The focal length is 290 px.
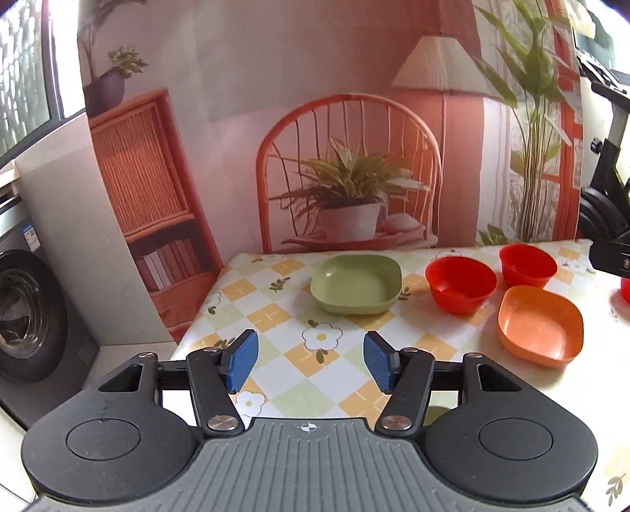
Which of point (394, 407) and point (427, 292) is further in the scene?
point (427, 292)

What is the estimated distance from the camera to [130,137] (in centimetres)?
50.3

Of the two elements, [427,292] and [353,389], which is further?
[427,292]

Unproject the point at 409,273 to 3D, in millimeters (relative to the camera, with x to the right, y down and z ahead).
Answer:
(188, 15, 532)

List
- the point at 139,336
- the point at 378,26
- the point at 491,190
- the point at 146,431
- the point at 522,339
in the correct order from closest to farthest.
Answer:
the point at 146,431
the point at 522,339
the point at 378,26
the point at 491,190
the point at 139,336

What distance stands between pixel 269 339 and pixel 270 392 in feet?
0.329

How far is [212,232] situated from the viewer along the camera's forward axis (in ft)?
2.223

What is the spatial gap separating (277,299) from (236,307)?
76 mm

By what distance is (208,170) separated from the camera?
1.909ft

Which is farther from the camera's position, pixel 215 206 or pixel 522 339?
pixel 215 206

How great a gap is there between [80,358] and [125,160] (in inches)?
40.20

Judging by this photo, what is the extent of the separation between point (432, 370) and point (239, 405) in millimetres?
319

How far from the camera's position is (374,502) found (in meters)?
0.037

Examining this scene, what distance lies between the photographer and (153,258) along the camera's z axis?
2.183 feet

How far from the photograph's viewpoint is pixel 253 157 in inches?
22.66

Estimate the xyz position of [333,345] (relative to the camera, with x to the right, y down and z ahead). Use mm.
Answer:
(35, 113, 412)

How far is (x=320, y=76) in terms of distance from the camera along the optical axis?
1.593ft

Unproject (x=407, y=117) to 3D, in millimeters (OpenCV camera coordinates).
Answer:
(208, -312, 541)

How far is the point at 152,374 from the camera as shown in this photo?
7.9cm

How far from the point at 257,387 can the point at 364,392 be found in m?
0.139

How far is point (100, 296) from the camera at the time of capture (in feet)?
3.513

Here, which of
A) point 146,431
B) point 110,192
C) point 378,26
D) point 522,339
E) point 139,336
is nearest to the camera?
point 146,431

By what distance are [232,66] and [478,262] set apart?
0.576 m
